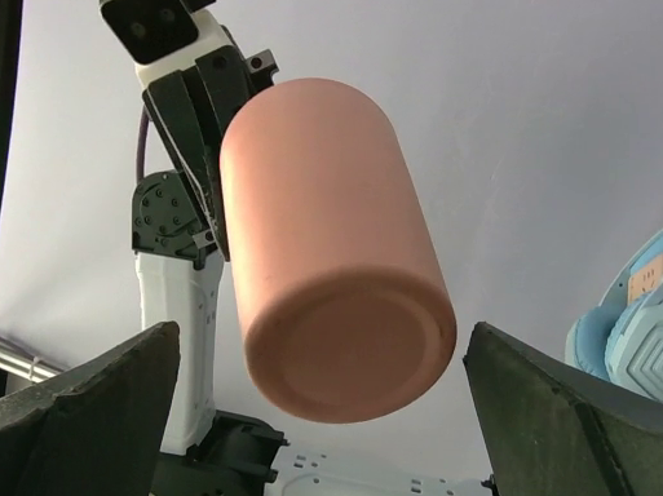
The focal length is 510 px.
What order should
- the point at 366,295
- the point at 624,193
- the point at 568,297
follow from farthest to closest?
the point at 568,297 → the point at 624,193 → the point at 366,295

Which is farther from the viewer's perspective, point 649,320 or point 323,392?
point 649,320

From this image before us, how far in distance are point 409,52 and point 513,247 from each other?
28.5cm

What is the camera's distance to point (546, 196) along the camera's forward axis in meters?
0.652

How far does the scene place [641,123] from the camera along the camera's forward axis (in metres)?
0.612

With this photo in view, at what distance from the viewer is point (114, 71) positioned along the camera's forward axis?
70.1cm

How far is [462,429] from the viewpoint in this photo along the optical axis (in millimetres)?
748

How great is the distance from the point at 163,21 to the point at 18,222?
26.00 inches

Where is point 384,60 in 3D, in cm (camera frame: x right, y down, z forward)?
(6.7, -23.8, 65.0)

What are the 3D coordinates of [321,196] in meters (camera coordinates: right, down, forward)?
(-0.003, -0.015, 0.149)

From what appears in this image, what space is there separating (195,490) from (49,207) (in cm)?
55.0

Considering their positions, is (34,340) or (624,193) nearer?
(624,193)

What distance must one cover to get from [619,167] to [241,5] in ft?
1.707

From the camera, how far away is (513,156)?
0.648 meters

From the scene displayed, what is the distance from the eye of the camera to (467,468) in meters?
0.762

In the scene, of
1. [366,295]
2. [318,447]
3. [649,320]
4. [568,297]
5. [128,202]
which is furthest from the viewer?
[318,447]

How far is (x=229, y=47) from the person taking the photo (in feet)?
0.884

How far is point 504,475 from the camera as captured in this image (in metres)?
0.115

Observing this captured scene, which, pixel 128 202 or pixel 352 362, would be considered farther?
pixel 128 202

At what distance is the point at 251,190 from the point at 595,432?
4.83 inches

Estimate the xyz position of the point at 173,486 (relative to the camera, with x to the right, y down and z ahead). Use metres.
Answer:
(-0.134, 0.202, 0.418)

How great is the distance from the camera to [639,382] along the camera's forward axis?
418mm

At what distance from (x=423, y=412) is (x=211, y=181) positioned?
1.981ft
